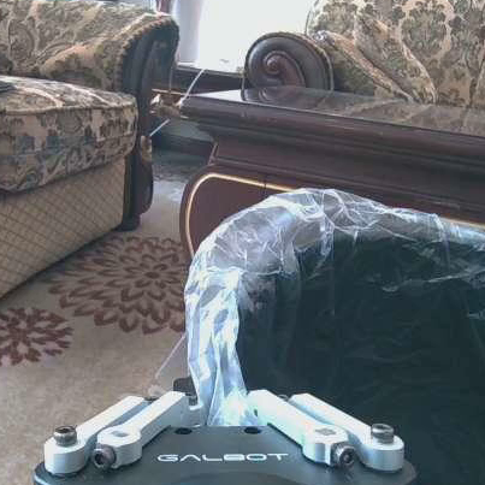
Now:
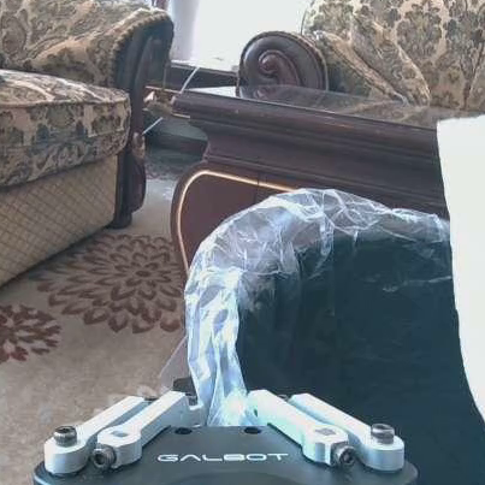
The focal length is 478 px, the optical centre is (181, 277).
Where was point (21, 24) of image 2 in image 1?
[28, 31]
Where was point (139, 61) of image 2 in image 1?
[145, 65]
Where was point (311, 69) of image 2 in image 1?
[315, 69]
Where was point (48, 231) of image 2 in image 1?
[59, 234]
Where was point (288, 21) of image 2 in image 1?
[293, 22]
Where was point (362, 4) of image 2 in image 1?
[366, 3]
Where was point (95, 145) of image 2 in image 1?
[103, 148]
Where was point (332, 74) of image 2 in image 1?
[337, 73]
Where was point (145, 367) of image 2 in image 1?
[156, 367]
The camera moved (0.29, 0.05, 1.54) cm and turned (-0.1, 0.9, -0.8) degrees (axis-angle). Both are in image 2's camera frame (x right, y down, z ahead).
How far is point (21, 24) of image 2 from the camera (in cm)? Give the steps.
Match in image 1: (28, 31)
Lens distortion: small
Without the rotation = (28, 31) rotated by (0.1, -0.9, 0.8) degrees = (23, 27)
Parallax in y = 27 − 24 = 3 px, too small to triangulate
Estimated depth ≈ 139.6 cm
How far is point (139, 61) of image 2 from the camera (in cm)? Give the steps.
Match in image 1: (145, 65)
Lens distortion: small
Without the rotation = (145, 65) rotated by (0.1, -0.9, 0.8) degrees = (140, 63)
Parallax in y = 63 − 61 = 2 px, too small to triangulate
Estimated depth ≈ 137.4 cm
